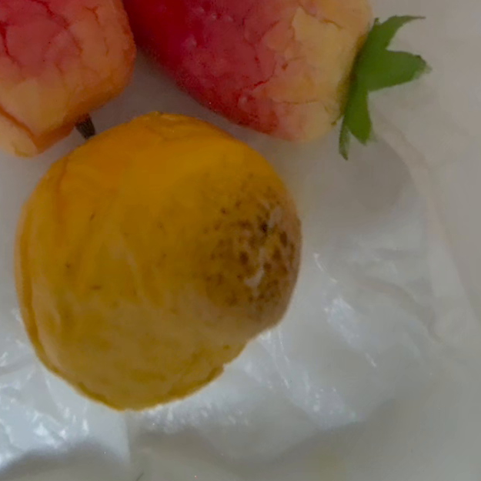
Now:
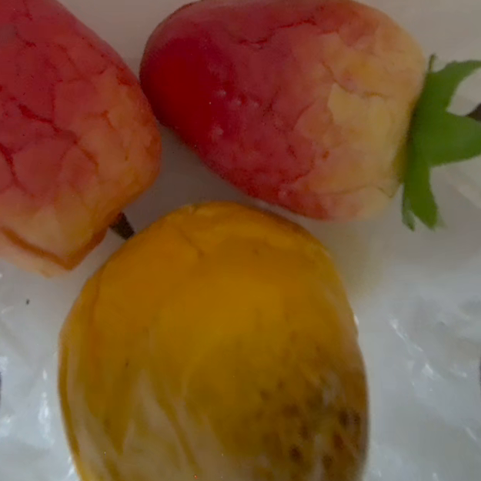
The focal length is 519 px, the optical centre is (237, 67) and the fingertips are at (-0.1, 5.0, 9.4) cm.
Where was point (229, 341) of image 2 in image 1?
[198, 171]
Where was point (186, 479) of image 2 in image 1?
[138, 306]
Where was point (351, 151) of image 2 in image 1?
[306, 66]
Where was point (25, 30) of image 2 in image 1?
out of view
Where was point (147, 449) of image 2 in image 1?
[104, 283]
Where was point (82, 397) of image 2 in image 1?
[44, 251]
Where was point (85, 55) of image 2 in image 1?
out of view
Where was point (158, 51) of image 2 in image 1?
out of view
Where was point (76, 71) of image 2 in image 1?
out of view
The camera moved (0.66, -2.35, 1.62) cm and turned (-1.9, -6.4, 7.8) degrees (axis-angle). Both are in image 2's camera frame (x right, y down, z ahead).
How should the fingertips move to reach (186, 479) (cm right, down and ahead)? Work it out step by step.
Match in image 1: (138, 306)
Lens distortion: small
Corrected for the turn = (138, 306) rotated by (1.9, 6.4, -7.8) degrees = (229, 290)
Parallax in y = 290 - 479 = -189 px
Pixels from centre = 290 - 67 = 223 px
Depth = (focal length * move down - pixels from centre * move ahead) / parallax = (519 * (-2.35) - 223 * 1.62) / (-189) = (-1219.65 - 361.26) / (-189) = -1580.91 / (-189) = 8.4 cm
Right of the camera ≈ -0.8 cm
Down from the camera ≈ 6.2 cm
Offset = (right, down, depth) - fingertips = (-0.8, 6.2, 8.4) - (-0.1, 5.0, 9.4) = (-0.7, 1.2, -1.0) cm
Between the fingers? yes
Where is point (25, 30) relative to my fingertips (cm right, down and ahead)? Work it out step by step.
Match in image 1: out of view, so can't triangulate
Depth ≈ 11.7 cm
Right of the camera = (x - centre x) * depth / focal length = (25 - 237) * 11.7 / 519 = -4.8 cm
Down from the camera = (y - centre y) * depth / focal length = (30 - 67) * 11.7 / 519 = -0.8 cm
Offset = (right, down, depth) - fingertips = (-4.8, -0.8, 11.7) - (-0.1, 5.0, 9.4) = (-4.7, -5.8, 2.3) cm
Between the fingers? no
